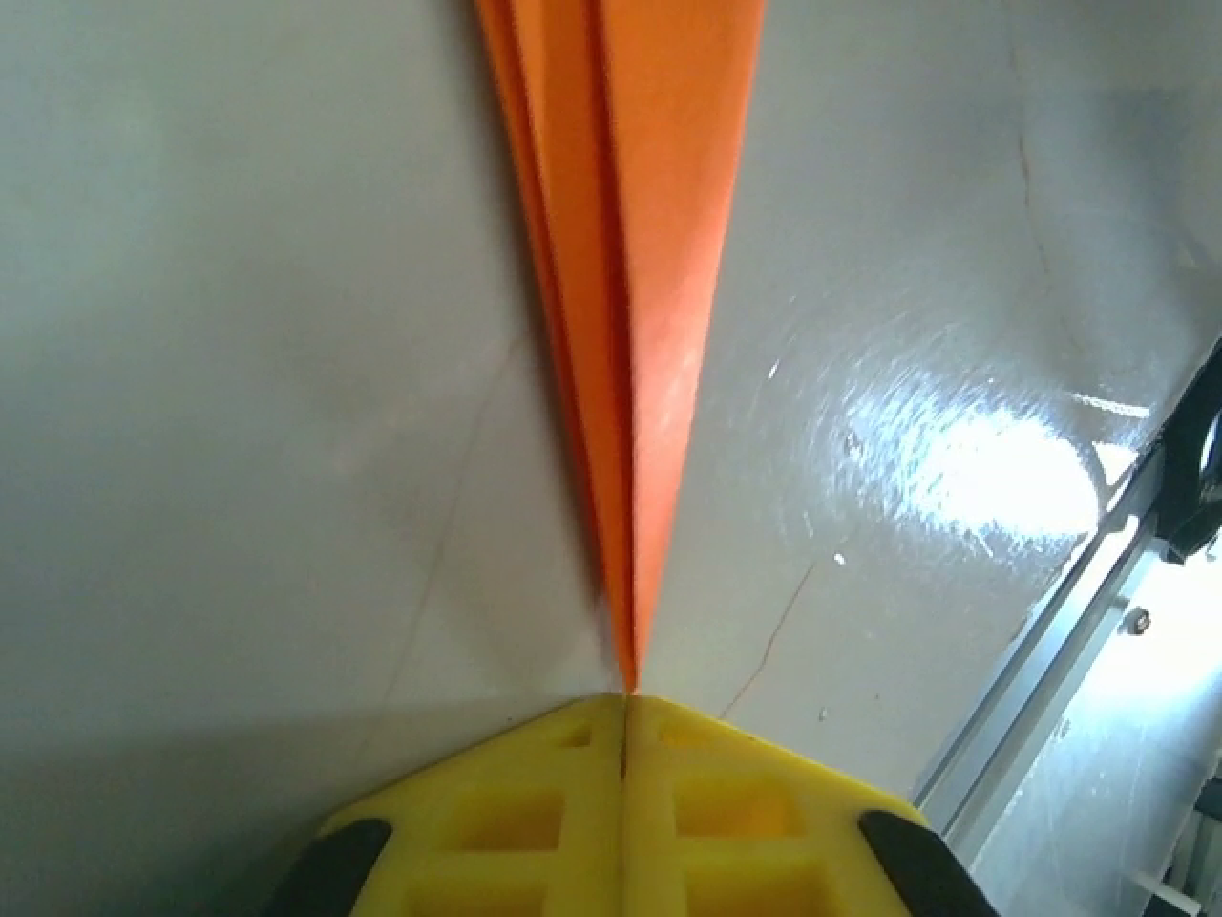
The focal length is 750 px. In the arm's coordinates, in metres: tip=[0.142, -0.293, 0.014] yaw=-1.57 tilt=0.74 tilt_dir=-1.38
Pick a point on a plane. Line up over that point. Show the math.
Plane: at (640, 285)
Spot straight below the gripper: (617, 731)
Error right in the picture ≈ -0.003 m
Error up in the picture ≈ 0.056 m
Picture right, in the arm's axes = (cos(yaw), sin(yaw)) = (cos(-1.57), sin(-1.57)) = (0.001, -1.000)
Picture up, in the arm's axes = (-sin(yaw), cos(yaw)) = (1.000, 0.001)
Move = error right · picture right + error up · picture up = -0.003 · (0.001, -1.000) + 0.056 · (1.000, 0.001) = (0.056, 0.003) m
New position = tip + move = (0.142, -0.293) + (0.056, 0.003) = (0.198, -0.290) m
Distance to move = √(0.056² + 0.003²) = 0.056 m
Lined up already (within 0.02 m)? 0.056 ≥ 0.02, so no
